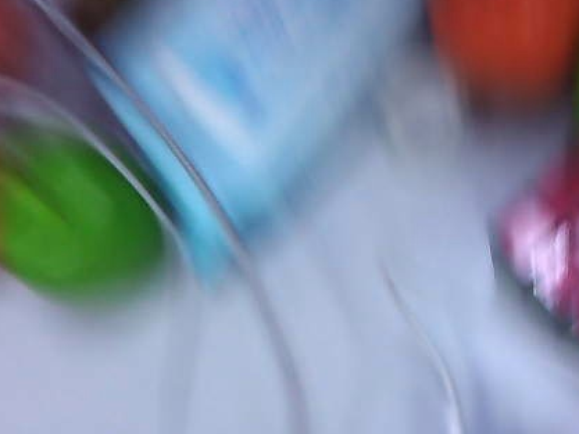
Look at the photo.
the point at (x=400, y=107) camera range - 12 inches
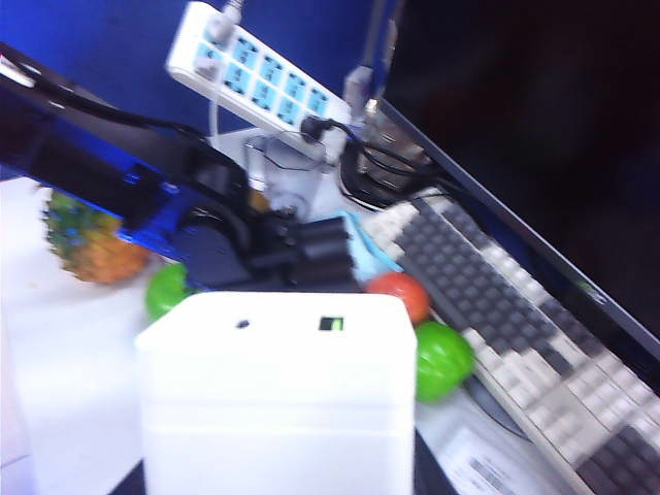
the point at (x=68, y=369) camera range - 18 inches
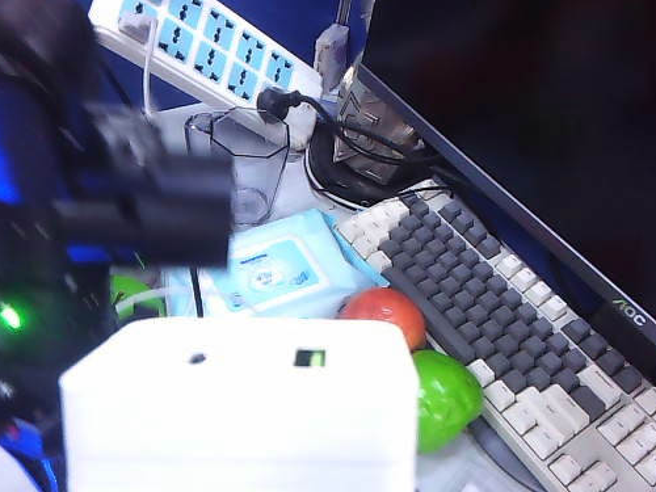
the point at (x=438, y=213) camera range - 25 inches
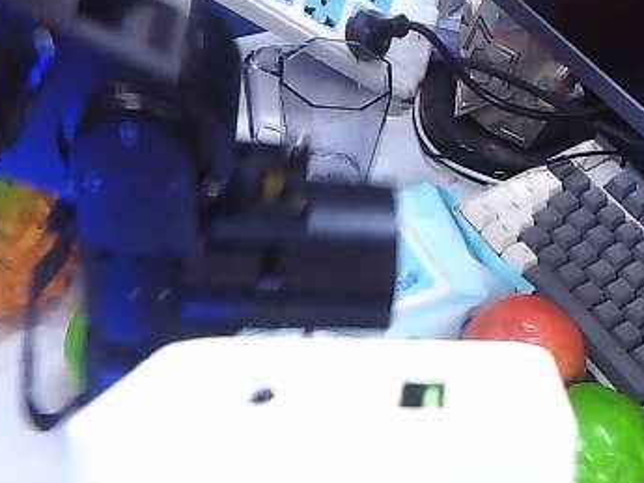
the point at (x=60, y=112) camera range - 10 inches
